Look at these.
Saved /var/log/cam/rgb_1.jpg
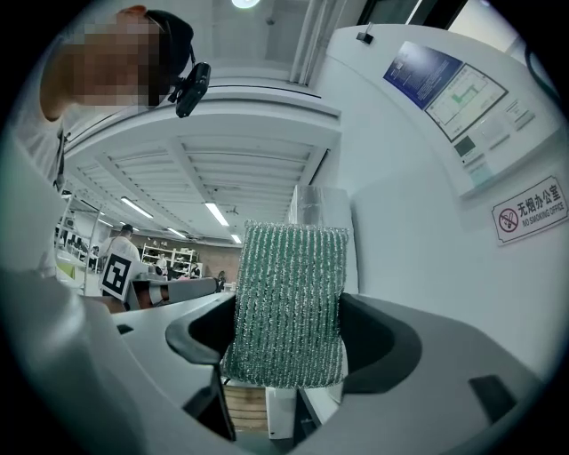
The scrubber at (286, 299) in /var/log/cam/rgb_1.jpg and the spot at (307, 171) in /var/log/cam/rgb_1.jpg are 1.91m apart.
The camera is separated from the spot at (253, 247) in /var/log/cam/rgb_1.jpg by 0.09m.
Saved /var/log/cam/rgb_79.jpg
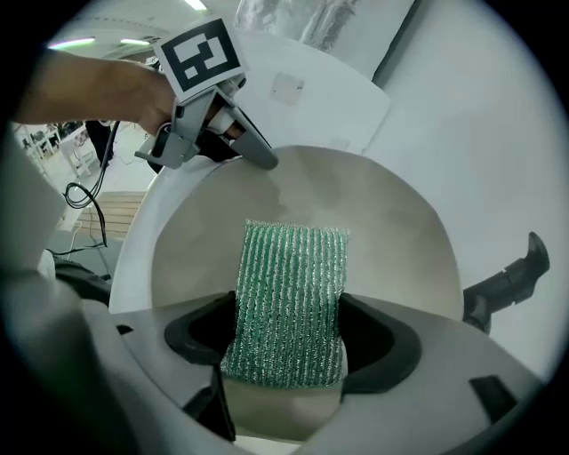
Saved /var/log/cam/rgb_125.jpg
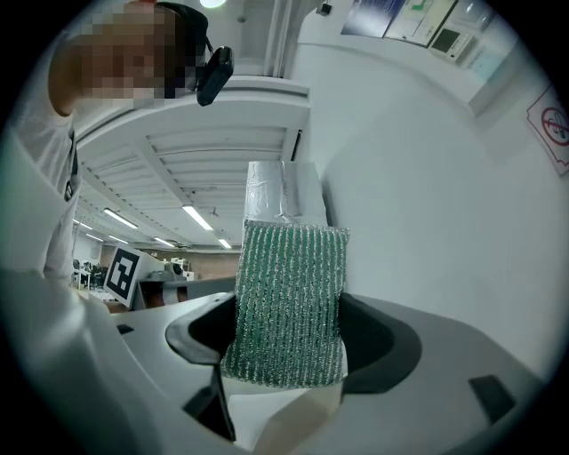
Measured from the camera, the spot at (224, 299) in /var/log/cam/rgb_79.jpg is 0.07m away.
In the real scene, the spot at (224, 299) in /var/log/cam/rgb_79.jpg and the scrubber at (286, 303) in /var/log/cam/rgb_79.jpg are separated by 0.04m, point to point.
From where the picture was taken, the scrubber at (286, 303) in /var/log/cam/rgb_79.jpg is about 0.08m away.
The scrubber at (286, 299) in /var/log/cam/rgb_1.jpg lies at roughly 0.08m from the camera.
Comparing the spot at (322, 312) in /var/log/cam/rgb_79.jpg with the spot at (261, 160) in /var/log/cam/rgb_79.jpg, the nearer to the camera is the spot at (322, 312) in /var/log/cam/rgb_79.jpg.
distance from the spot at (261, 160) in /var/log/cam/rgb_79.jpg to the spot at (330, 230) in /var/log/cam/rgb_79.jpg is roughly 0.13m
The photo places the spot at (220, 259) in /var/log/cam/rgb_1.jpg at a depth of 4.94m.
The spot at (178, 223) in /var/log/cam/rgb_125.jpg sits 3.00m from the camera.
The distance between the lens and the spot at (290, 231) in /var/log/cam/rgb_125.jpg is 0.10m.
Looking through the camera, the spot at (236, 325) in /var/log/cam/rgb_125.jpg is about 0.07m away.
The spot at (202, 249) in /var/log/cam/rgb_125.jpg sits 4.65m from the camera.
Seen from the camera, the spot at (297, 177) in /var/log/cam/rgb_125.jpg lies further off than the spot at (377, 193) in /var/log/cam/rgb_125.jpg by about 0.26m.
